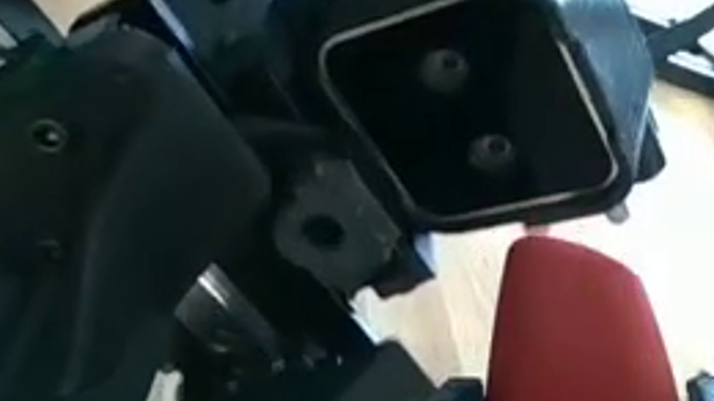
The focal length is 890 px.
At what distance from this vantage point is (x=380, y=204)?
16.1 centimetres

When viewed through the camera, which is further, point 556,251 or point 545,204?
point 545,204

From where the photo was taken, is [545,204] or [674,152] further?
[674,152]

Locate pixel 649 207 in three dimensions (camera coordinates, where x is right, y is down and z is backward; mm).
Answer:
(192, 4, -563)

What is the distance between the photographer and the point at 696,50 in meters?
0.727

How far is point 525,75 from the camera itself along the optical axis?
136 millimetres

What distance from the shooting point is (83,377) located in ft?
0.368

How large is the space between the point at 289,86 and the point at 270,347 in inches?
1.86

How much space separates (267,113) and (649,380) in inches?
3.40

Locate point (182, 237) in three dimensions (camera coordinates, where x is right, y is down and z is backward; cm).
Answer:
(-2.3, 0.5, -12.6)

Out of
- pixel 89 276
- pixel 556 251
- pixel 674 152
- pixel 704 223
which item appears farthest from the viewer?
pixel 674 152

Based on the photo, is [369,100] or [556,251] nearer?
[556,251]

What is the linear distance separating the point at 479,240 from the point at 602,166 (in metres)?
0.329

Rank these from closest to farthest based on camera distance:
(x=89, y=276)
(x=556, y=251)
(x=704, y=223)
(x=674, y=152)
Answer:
(x=556, y=251)
(x=89, y=276)
(x=704, y=223)
(x=674, y=152)

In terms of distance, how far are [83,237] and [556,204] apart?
0.075 m

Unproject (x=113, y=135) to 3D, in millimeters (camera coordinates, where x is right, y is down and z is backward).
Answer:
(-30, -8, -121)

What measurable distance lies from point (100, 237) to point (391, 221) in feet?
0.190

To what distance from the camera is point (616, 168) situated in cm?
14.6

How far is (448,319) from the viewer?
0.422 metres

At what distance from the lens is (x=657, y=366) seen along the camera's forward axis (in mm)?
89

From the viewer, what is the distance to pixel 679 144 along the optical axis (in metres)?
0.641

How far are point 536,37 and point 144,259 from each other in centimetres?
6.4

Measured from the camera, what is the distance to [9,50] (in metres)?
0.138
